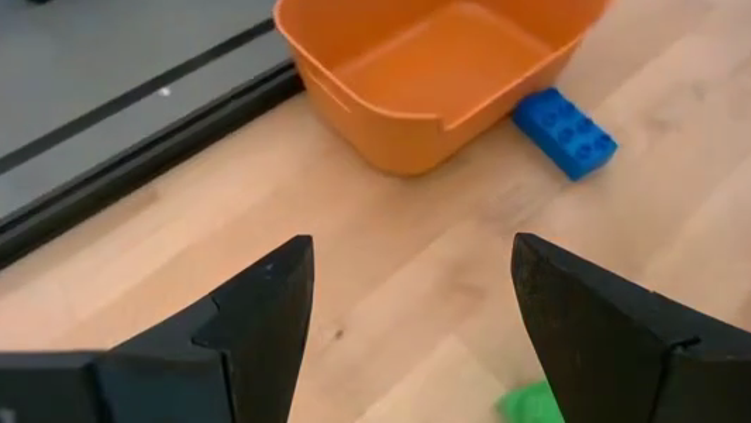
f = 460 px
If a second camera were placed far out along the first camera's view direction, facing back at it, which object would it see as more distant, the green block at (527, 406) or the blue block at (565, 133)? The green block.
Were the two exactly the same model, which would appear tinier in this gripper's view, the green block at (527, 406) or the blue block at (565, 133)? The blue block.
